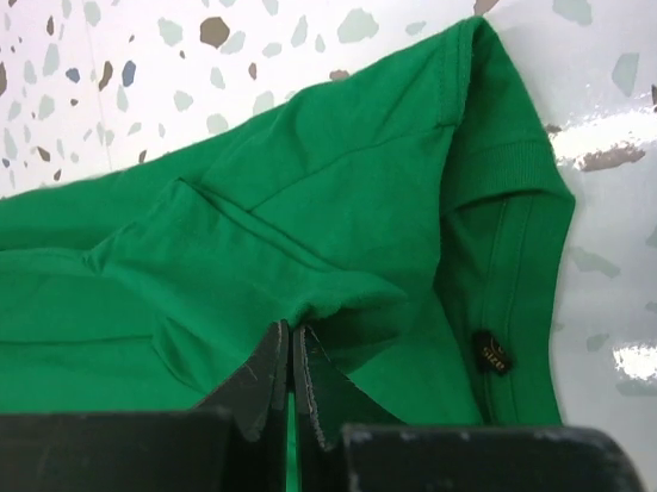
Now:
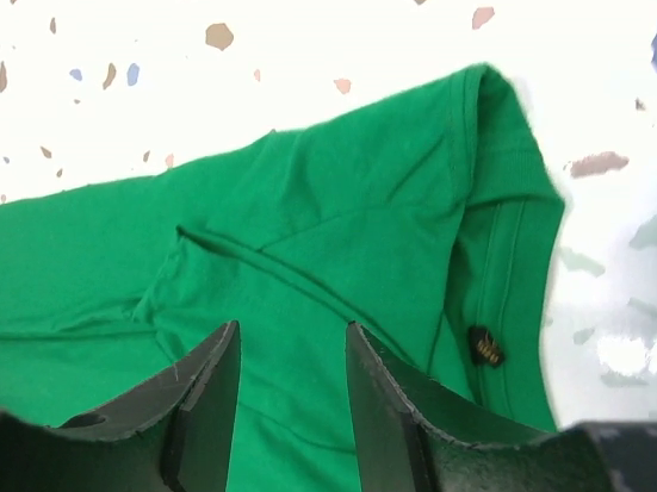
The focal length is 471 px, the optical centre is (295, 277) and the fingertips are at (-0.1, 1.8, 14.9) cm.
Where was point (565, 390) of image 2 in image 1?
[577, 399]
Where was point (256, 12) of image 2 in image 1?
[252, 5]
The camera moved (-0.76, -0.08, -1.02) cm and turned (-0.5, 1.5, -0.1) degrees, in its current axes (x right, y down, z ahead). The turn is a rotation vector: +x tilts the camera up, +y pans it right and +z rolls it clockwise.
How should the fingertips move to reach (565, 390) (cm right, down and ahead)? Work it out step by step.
In image 1: (577, 399)
Lens distortion: small
With the camera's turn undone = (577, 399) rotated by (0.5, -1.5, 0.1) degrees = (560, 393)
Parallax in x = 560 - 565 = -5 px, too small to triangulate
Depth by eye ~ 19.7 cm
Right of the camera = (x - centre x) * depth / focal length = (565 - 295) * 19.7 / 471 = 11.3 cm
Down from the camera = (y - centre y) * depth / focal length = (390 - 277) * 19.7 / 471 = 4.7 cm
From the fingertips = (right, down, depth) - fingertips = (11.3, 4.7, 19.7) - (-0.1, 1.8, 14.9) = (11.4, 2.9, 4.8) cm
Is that point where the fingertips would close? no
